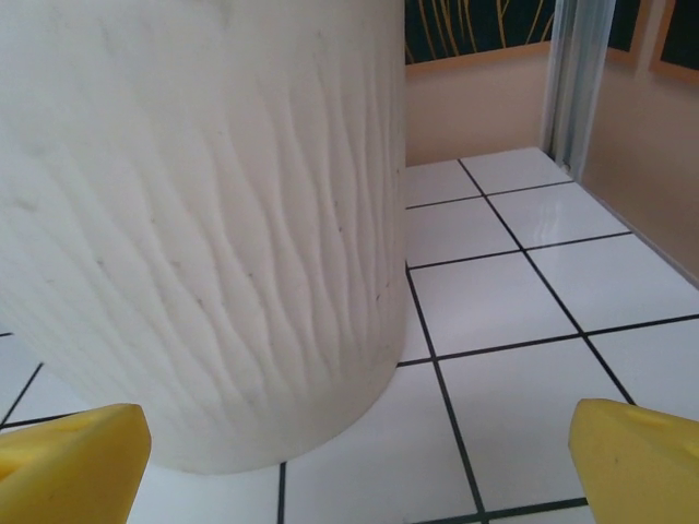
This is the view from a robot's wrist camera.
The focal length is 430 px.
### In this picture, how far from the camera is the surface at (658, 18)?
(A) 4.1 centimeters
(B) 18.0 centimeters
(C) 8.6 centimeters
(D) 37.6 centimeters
D

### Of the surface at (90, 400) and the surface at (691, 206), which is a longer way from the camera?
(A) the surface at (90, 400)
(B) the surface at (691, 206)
B

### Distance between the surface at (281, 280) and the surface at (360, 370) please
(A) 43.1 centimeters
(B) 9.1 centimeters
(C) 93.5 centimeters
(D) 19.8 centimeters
B

